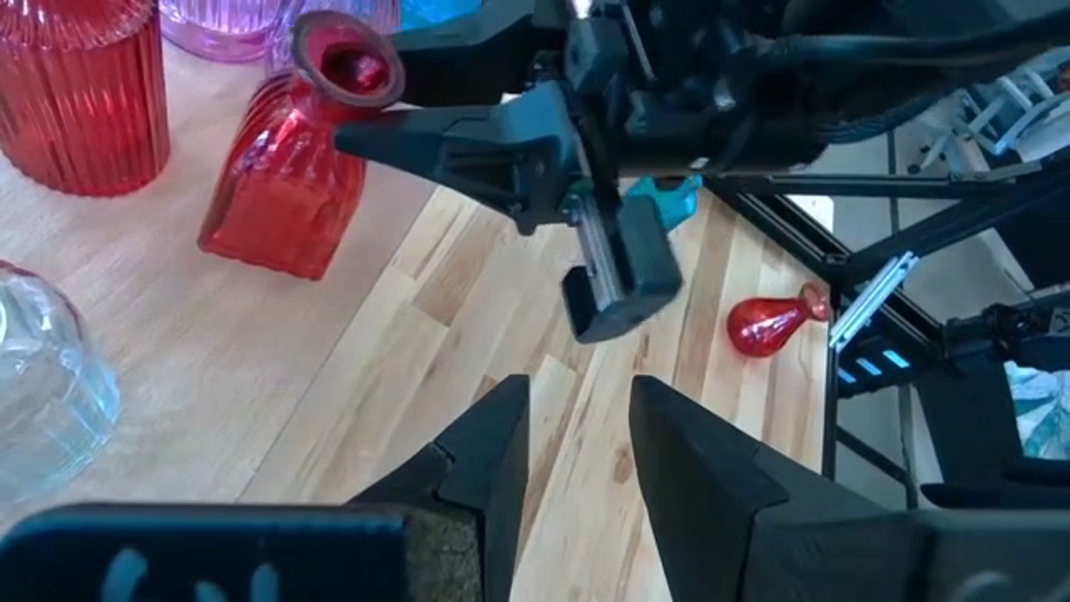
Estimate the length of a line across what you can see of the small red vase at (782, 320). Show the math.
Actual size: about 10.4 cm
Edge pixels: (729, 335), (827, 309)
Size in the image = sqrt((827 - 729)^2 + (335 - 309)^2) = 101 px
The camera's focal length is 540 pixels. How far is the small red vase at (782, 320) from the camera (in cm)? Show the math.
Distance from the camera = focal length * actual size / size in the image = 540 * 10.4 / 101 = 55.6 cm
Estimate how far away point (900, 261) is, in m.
0.698
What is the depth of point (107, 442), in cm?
20.3
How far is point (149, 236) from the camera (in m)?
0.237
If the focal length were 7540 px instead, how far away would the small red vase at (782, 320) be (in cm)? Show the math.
Distance from the camera = focal length * actual size / size in the image = 7540 * 10.4 / 101 = 776.4 cm
